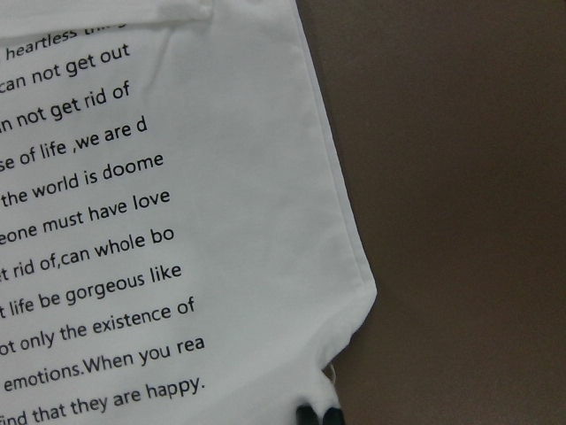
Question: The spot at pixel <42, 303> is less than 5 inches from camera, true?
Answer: no

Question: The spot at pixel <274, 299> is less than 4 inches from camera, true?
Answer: no

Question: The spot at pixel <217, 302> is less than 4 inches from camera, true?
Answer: no

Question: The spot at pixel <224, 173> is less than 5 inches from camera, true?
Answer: no

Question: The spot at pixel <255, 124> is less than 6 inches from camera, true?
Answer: no

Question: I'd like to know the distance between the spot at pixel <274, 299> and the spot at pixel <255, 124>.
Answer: 10.3 centimeters

